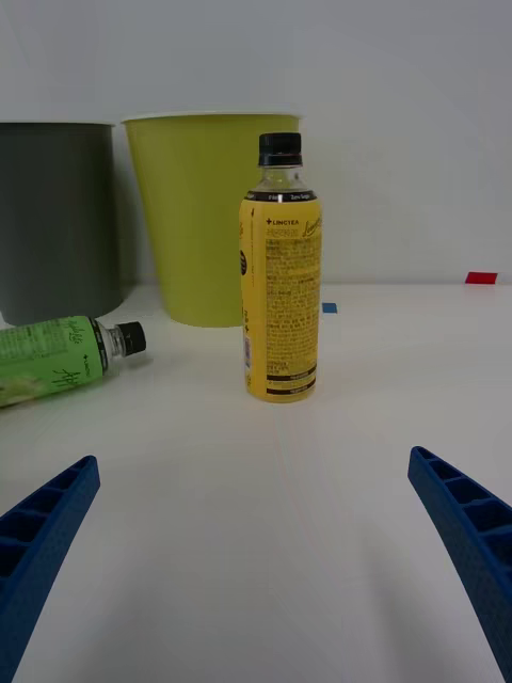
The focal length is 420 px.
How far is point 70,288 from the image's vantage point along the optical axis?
0.508 metres

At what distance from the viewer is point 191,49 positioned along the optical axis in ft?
1.707

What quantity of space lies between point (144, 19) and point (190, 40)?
0.059 m

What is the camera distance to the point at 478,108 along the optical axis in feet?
1.755

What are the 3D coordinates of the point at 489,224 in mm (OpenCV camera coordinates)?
(340, -171, 601)

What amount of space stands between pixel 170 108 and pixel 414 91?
12.51 inches

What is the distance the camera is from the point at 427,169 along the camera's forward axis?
0.572 meters

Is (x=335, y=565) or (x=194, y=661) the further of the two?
(x=335, y=565)

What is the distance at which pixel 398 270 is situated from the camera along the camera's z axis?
0.640 metres

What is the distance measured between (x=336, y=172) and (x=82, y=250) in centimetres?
35.3

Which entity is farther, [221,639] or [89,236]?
[89,236]

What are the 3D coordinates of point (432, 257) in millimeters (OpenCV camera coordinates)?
(268, -128, 628)

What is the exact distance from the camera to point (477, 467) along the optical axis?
11.09 inches

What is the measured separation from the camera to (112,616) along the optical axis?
197mm

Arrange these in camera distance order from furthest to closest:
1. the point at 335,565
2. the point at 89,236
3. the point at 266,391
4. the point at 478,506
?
the point at 89,236
the point at 266,391
the point at 335,565
the point at 478,506

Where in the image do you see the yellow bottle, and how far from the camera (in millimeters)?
(282, 287), 310 millimeters

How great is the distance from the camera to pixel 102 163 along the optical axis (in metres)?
0.492

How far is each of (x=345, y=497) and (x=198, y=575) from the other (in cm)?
10.0

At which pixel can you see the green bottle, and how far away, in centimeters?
(58, 358), 35.0 centimeters
